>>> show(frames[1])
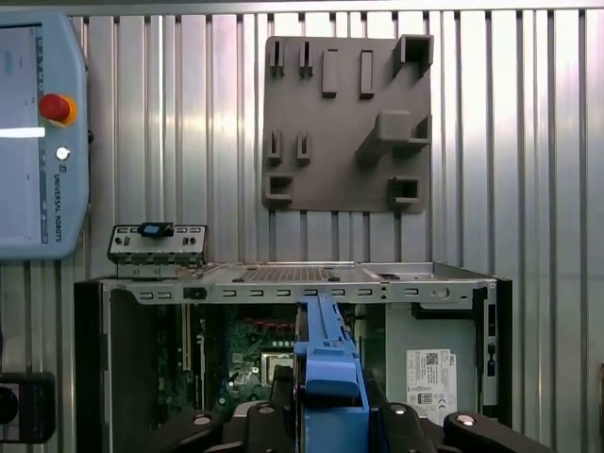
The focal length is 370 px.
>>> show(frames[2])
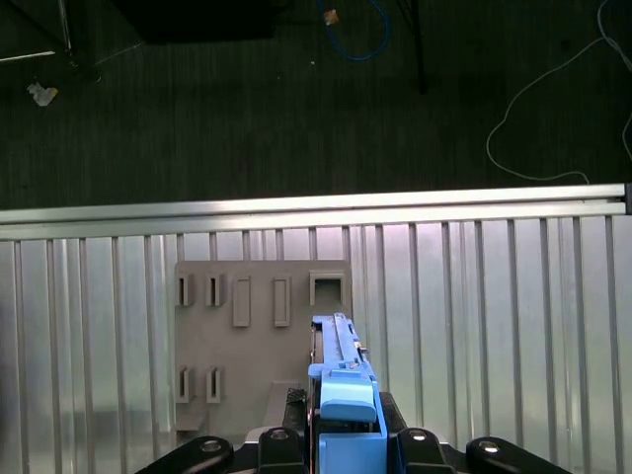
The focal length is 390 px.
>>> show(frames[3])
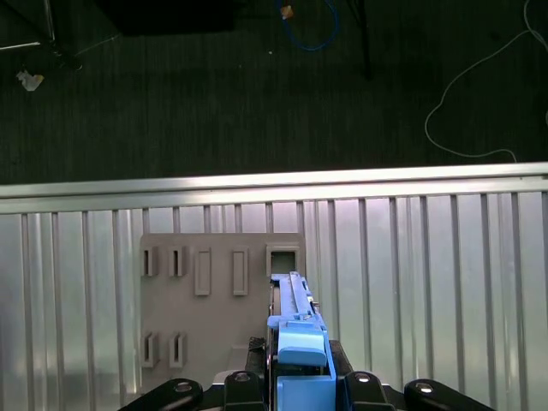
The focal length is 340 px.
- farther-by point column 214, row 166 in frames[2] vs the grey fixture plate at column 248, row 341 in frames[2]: 83.5 cm
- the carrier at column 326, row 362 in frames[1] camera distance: 12.6 cm
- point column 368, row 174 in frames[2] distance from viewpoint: 129.3 cm
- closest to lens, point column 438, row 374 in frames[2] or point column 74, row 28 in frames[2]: point column 438, row 374 in frames[2]
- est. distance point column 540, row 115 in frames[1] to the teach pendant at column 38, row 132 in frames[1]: 61.9 cm
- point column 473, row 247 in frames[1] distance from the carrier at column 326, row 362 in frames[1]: 40.8 cm
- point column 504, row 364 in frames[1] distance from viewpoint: 30.4 cm
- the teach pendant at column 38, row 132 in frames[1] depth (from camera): 43.6 cm
